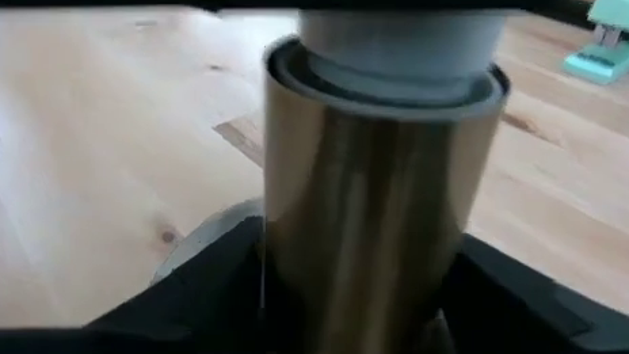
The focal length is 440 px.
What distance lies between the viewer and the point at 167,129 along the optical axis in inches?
8.17

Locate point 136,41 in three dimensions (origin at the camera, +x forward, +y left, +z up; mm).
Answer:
(285, 118, 90)

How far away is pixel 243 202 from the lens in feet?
0.55

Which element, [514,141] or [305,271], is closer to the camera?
[305,271]

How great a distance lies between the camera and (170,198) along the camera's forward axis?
0.17 m

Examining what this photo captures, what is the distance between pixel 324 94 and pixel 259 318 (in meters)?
0.06

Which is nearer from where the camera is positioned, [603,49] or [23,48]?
[23,48]

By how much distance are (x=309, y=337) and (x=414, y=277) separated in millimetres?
26

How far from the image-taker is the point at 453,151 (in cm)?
6.6

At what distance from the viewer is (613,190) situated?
19.7cm

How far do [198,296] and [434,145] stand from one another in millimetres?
42

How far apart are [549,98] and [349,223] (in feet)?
0.81

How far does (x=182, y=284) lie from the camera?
70mm

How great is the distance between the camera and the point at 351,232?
0.237ft

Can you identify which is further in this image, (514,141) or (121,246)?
(514,141)

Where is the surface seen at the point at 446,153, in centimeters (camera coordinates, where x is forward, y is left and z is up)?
(6.5, -2.0, 0.3)

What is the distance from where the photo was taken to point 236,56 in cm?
28.0
